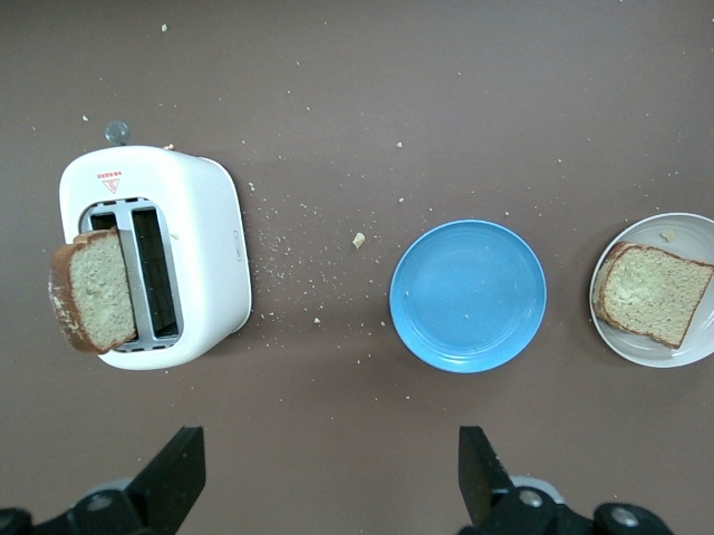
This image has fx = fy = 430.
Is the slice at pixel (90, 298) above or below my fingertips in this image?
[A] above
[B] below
A
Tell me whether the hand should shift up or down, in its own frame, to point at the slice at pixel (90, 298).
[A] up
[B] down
A
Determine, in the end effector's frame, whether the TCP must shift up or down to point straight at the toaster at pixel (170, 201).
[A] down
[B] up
B
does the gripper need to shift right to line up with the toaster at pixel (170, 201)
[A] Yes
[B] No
B
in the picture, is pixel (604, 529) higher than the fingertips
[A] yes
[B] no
B
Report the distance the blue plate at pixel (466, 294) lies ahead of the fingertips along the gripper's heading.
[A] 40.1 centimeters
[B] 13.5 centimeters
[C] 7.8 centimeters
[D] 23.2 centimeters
A
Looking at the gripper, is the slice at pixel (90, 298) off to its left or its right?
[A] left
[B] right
A
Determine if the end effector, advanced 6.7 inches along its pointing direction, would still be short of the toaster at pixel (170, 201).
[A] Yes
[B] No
A
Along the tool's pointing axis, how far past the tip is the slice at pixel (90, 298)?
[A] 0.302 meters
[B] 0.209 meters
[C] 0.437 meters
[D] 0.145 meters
B
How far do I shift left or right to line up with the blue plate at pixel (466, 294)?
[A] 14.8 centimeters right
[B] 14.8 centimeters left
A
